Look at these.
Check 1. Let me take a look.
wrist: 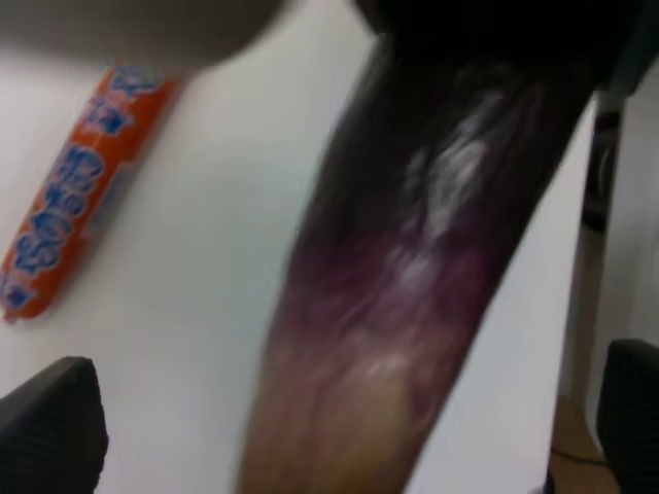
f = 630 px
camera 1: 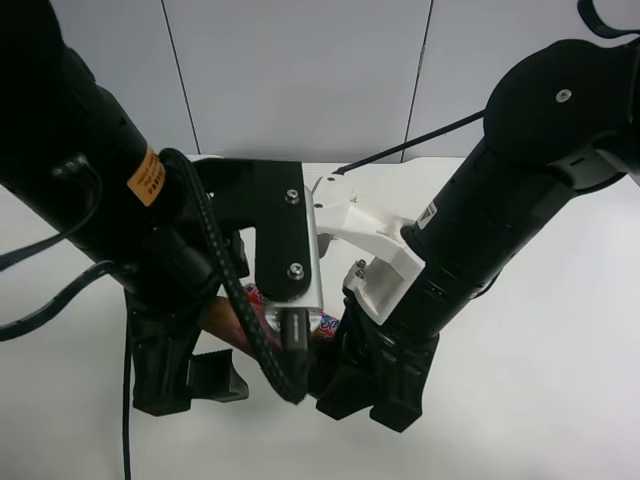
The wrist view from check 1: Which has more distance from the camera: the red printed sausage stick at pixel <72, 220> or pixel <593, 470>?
Pixel <593, 470>.
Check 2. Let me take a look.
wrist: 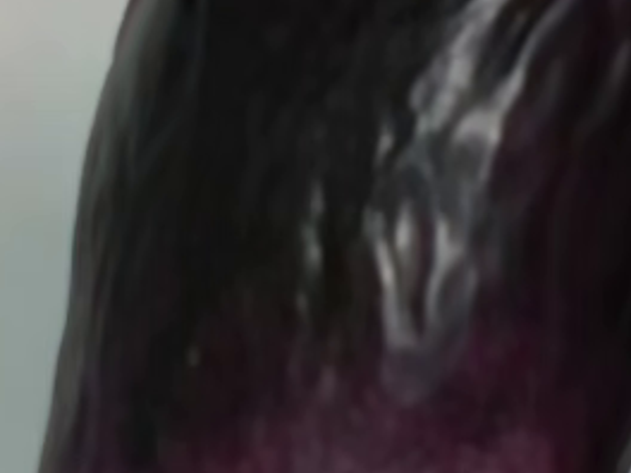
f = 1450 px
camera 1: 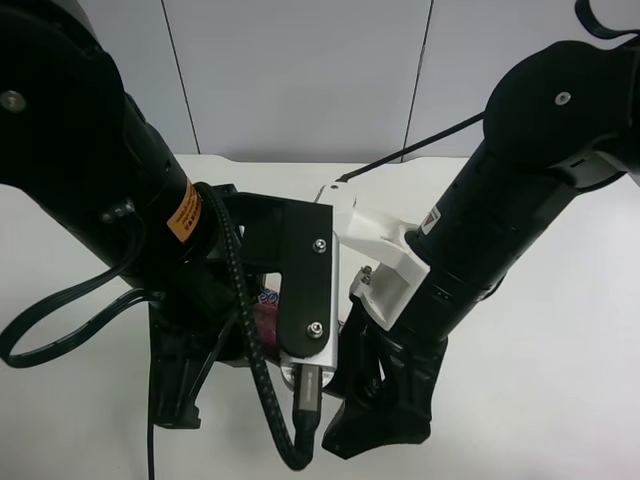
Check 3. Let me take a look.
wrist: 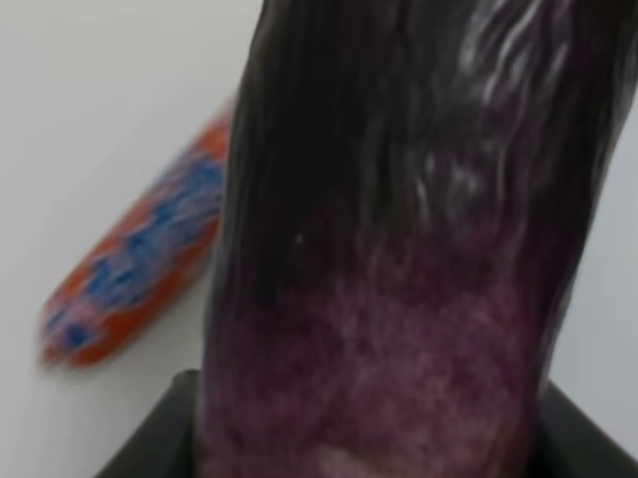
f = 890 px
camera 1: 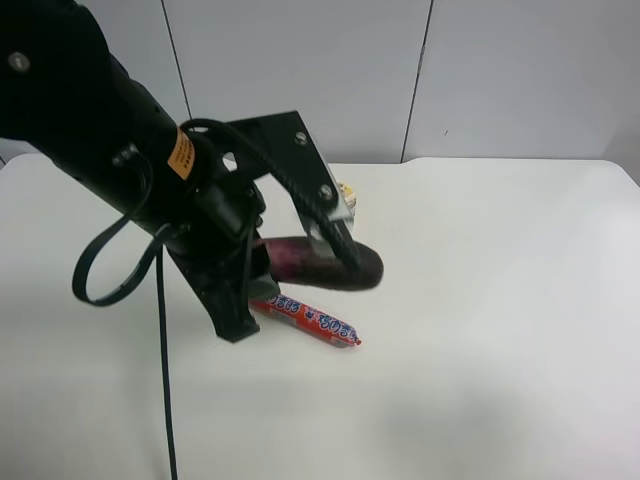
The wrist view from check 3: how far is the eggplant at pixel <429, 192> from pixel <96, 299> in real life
Around 213 millimetres.
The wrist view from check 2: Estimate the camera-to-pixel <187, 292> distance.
Around 76 millimetres.
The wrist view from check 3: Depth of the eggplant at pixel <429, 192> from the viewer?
Around 76 millimetres.
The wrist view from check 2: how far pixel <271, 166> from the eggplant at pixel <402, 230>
Around 8 millimetres.
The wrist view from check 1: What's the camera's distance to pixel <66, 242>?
Around 276 millimetres.
